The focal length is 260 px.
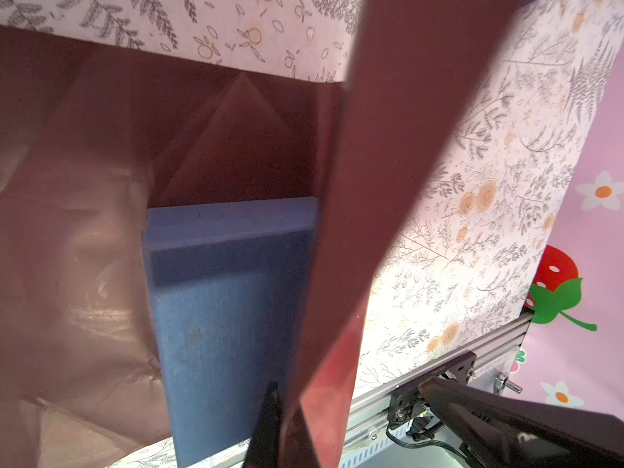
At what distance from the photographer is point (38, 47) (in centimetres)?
11.4

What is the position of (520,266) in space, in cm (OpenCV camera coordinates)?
(35.7, 5.5, 50.0)

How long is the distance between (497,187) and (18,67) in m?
0.47

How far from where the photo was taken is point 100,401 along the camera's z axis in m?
0.17

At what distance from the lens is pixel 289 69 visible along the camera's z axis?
0.607 ft

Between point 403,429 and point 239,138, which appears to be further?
point 403,429

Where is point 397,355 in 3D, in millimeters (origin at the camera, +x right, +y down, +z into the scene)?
(116, 158, 373)

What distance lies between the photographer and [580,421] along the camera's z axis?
0.440ft

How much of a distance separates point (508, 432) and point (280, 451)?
165 mm

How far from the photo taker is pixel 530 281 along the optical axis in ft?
1.80

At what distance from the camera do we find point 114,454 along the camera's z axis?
0.616ft

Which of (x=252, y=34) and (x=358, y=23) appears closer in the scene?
(x=252, y=34)

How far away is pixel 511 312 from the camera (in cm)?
55.0

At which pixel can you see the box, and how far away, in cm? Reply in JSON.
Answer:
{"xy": [230, 308], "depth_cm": 12.9}

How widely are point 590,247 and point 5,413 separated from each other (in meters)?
0.80

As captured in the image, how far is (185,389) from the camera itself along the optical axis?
128 millimetres

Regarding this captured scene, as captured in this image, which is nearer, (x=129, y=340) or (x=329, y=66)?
(x=129, y=340)

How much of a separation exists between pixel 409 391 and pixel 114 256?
0.42 meters
